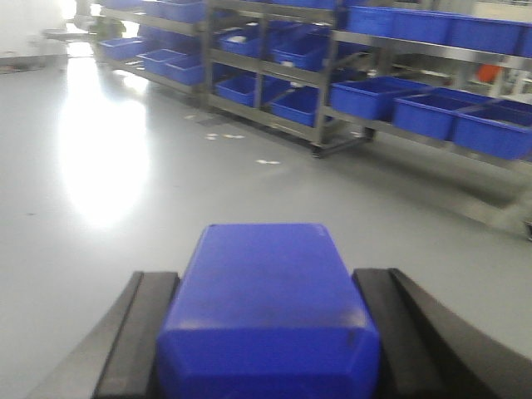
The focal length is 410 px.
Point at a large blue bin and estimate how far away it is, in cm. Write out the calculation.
Pixel: (268, 320)
Endpoints: (169, 311), (367, 311)
Size in pixels = 367 − 169 = 198 px
Physical size ≈ 4.3 cm
Depth = focal length × physical size / size in pixels = 410 × 4.3 / 198 = 8.9 cm
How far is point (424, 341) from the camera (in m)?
0.092
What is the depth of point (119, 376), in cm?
7.9
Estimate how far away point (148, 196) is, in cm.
217.7
